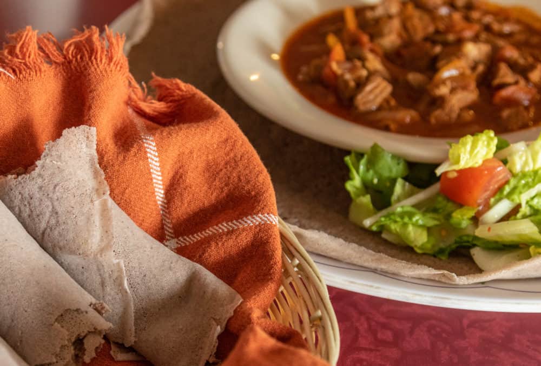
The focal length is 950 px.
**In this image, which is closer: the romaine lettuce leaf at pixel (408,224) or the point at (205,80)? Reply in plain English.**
Depth-wise, of the romaine lettuce leaf at pixel (408,224) and the point at (205,80), the nearer is the romaine lettuce leaf at pixel (408,224).

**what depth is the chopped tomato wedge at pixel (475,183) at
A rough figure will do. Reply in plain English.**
The z-distance from the camera to the chopped tomato wedge at pixel (475,183) is 53 cm.

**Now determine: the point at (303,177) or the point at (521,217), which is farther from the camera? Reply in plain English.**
In this photo, of the point at (303,177) and the point at (521,217), the more distant one is the point at (303,177).

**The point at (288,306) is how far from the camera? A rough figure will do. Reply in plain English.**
The point at (288,306) has a depth from the camera of 45 cm.

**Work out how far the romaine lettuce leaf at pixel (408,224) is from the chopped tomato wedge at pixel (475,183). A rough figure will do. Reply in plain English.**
The straight-line distance between the romaine lettuce leaf at pixel (408,224) and the chopped tomato wedge at pixel (475,183) is 4 cm.

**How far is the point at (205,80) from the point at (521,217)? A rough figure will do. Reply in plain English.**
The direct distance between the point at (205,80) and the point at (521,217) works out to 28 cm.

